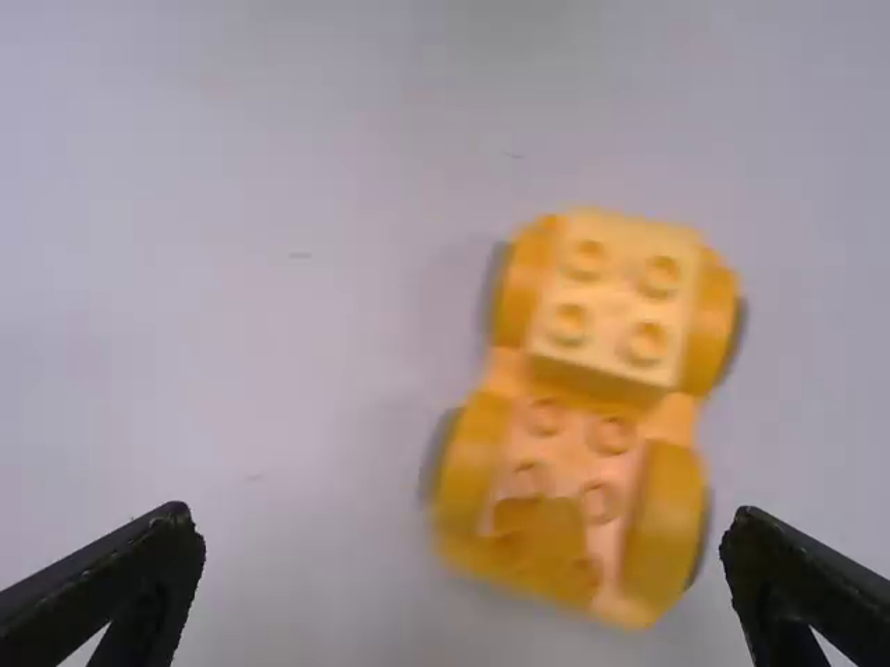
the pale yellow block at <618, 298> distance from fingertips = 0.06 metres.
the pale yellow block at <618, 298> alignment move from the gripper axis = Right by 0.04 metres and up by 0.03 metres.
